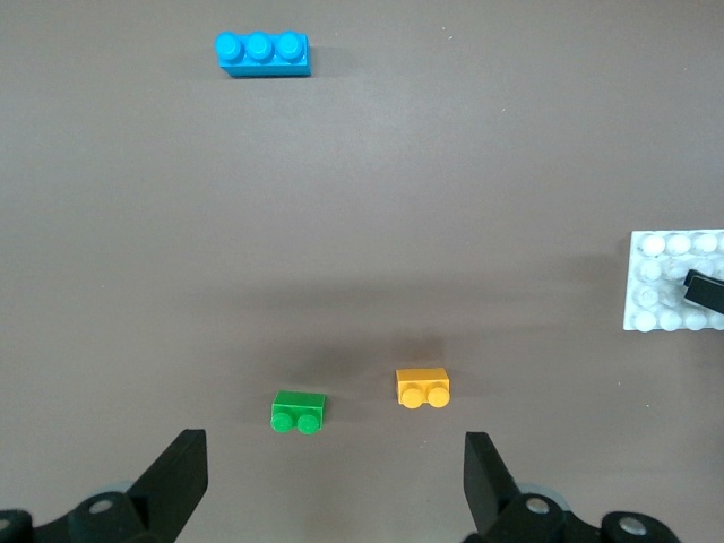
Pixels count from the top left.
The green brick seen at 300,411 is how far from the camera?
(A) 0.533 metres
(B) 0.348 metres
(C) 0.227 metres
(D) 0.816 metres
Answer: A
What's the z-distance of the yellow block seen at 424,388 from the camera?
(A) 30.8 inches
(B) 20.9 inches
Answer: B
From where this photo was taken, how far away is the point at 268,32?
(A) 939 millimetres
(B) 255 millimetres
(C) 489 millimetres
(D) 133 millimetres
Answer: C
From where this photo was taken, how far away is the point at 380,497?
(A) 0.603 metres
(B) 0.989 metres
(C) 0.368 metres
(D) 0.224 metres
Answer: A
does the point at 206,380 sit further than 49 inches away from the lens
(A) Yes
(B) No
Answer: B
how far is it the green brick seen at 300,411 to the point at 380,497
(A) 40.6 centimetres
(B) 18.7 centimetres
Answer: B
